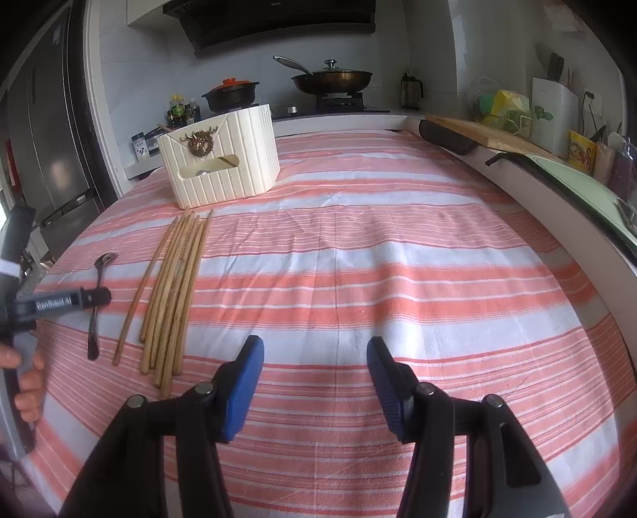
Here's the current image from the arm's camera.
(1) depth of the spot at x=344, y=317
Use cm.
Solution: 15.8 cm
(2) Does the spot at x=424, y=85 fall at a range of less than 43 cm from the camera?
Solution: no
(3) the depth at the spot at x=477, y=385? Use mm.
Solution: 106 mm
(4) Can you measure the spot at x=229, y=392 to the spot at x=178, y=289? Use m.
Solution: 0.154 m
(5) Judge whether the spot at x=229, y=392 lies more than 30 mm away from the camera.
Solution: yes
